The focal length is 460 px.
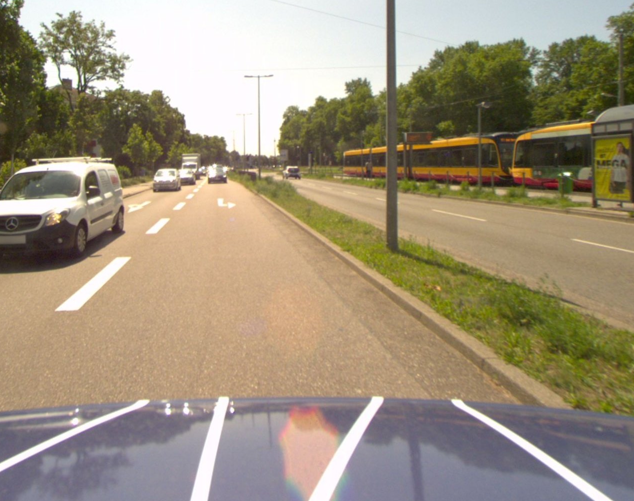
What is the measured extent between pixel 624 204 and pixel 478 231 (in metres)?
5.11

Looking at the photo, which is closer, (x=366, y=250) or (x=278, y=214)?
(x=366, y=250)

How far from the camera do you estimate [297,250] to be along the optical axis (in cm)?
883

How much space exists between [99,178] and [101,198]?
552 millimetres

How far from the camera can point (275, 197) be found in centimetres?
1931

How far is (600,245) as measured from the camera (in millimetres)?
10546

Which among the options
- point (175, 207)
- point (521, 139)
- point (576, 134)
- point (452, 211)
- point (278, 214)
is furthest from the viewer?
point (521, 139)

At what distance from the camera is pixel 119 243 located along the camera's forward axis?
9.68m

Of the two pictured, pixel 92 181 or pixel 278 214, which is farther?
pixel 278 214

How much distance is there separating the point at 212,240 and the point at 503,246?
19.4 feet

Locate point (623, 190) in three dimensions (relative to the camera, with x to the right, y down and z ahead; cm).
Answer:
(810, -181, 1440)

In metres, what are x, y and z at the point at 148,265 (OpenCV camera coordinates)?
(-2.98, 0.28, 7.63)

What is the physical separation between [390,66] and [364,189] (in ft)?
74.8

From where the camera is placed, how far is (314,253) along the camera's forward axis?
28.2 feet

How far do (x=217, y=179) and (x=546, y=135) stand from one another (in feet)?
83.0

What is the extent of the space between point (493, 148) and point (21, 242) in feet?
101

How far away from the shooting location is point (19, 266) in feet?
24.4

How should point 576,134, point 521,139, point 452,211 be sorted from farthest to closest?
point 521,139 > point 576,134 > point 452,211

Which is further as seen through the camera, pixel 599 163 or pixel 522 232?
pixel 599 163

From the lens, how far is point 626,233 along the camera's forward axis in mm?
12427

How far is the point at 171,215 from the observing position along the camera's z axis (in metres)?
15.1

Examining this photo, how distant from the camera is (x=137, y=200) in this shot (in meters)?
22.1

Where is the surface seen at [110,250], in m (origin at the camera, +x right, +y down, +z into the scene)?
(-4.42, 0.05, 9.07)
